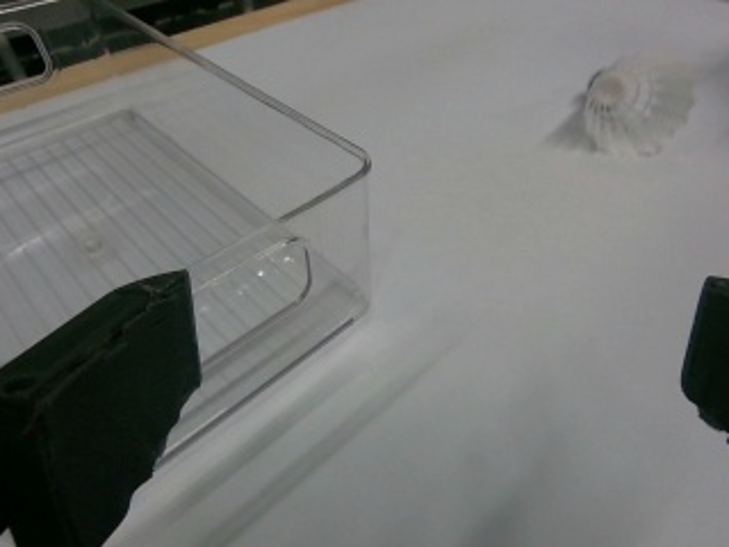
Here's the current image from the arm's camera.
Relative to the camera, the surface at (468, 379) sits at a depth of 20 cm.
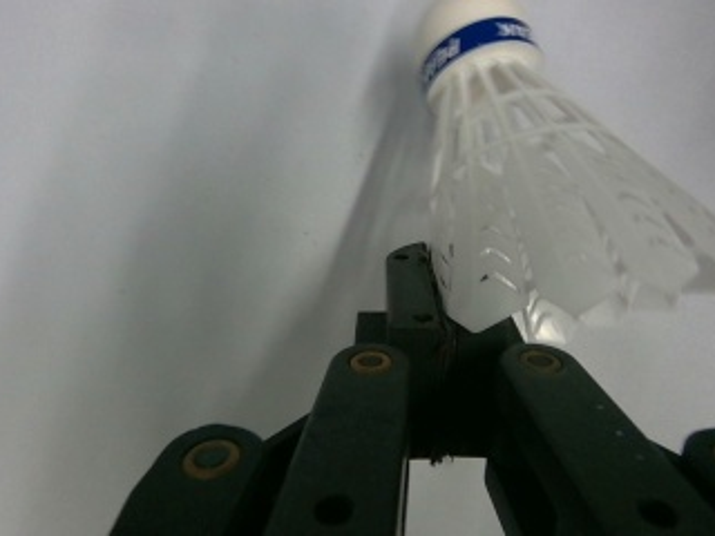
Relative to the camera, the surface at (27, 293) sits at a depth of 13 cm.
